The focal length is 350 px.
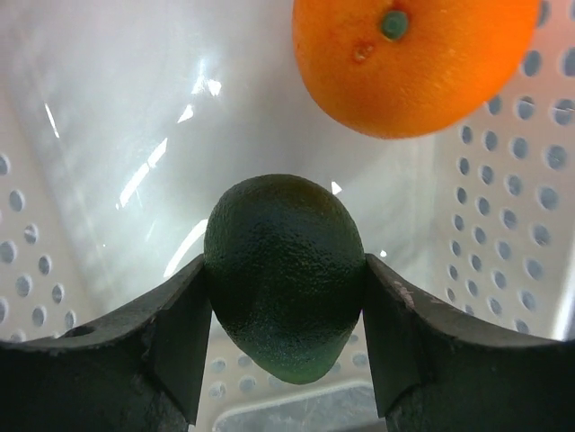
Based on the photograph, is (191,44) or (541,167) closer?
(541,167)

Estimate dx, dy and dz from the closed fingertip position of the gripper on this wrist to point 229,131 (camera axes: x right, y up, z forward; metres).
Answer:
(-0.027, 0.058, 0.012)

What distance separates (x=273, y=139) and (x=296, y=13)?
6.3 cm

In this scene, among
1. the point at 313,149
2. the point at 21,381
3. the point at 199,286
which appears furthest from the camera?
the point at 313,149

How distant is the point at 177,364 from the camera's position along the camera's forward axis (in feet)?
0.313

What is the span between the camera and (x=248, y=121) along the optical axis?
0.161 metres

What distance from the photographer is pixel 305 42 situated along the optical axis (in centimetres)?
10.9

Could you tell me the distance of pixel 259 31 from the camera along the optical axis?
147mm

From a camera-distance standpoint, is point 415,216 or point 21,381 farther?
point 415,216

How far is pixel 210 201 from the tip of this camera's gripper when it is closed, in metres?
0.052

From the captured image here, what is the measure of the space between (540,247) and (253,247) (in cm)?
10.8

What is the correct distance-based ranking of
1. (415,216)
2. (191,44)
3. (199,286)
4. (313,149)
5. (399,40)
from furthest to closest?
(415,216) → (313,149) → (191,44) → (199,286) → (399,40)

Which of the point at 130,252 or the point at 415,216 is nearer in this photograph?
the point at 130,252

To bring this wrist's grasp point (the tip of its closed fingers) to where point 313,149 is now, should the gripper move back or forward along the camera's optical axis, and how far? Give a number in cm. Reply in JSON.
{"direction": "forward", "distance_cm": 2.2}

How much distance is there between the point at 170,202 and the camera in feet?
0.555

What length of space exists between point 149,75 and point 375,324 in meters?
0.134

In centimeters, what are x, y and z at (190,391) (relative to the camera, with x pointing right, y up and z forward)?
(-3.2, -5.4, 10.7)

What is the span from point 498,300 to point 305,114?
0.402 feet

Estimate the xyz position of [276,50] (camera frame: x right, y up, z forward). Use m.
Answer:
(-0.007, 0.071, 0.151)

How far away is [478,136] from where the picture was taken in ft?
0.497

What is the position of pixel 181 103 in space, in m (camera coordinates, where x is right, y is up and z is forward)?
(-0.049, 0.049, 0.153)

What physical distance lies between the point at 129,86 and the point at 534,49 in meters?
0.153

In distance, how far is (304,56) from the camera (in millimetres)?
113

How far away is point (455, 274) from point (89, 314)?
19.1 centimetres

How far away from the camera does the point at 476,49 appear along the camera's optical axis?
0.307ft

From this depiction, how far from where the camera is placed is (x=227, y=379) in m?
0.179

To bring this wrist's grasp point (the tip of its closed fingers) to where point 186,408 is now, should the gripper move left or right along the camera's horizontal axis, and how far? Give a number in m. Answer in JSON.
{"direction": "left", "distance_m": 0.030}
